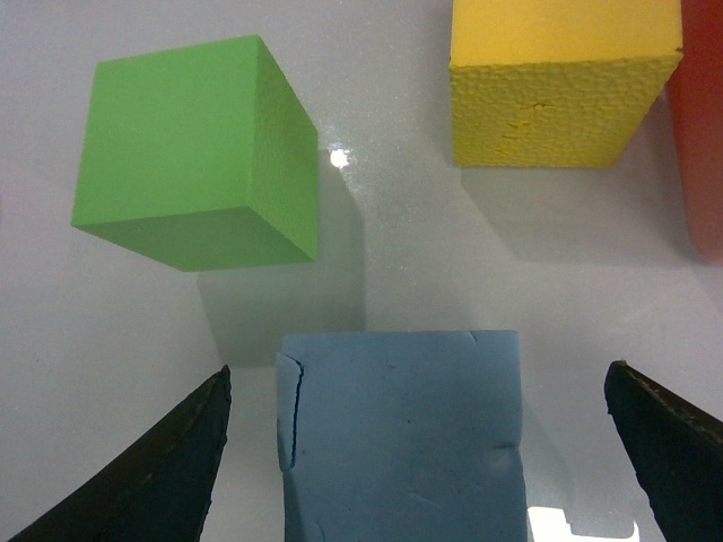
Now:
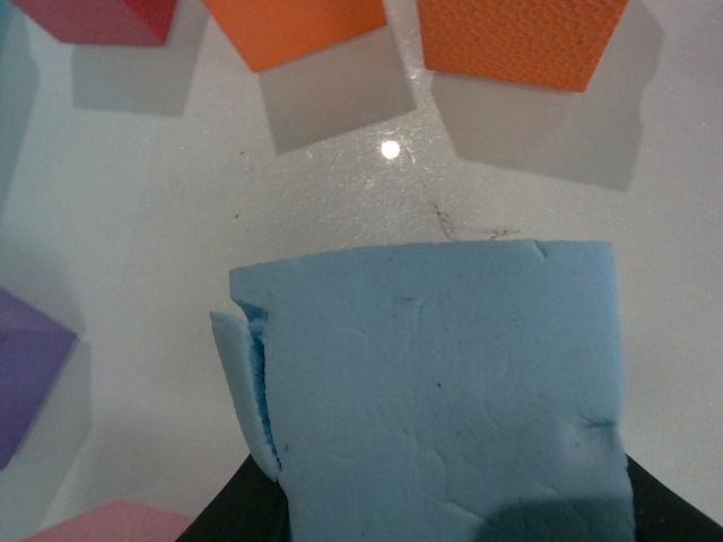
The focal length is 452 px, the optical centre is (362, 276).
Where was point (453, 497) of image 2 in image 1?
moved
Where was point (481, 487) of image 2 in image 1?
moved
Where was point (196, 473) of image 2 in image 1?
out of view
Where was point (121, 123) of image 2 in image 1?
out of view
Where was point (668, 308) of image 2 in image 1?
out of view
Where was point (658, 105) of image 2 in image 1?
out of view
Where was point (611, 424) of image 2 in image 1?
on the gripper
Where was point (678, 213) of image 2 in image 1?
out of view
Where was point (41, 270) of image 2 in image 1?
out of view
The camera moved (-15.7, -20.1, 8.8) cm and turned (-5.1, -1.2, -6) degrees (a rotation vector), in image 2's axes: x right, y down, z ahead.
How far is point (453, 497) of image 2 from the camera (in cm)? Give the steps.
Same point in image 1: it moved, so can't triangulate
Depth by eye ≈ 6.2 cm
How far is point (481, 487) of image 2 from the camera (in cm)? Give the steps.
Same point in image 1: it moved, so can't triangulate
Depth by eye ≈ 6.2 cm
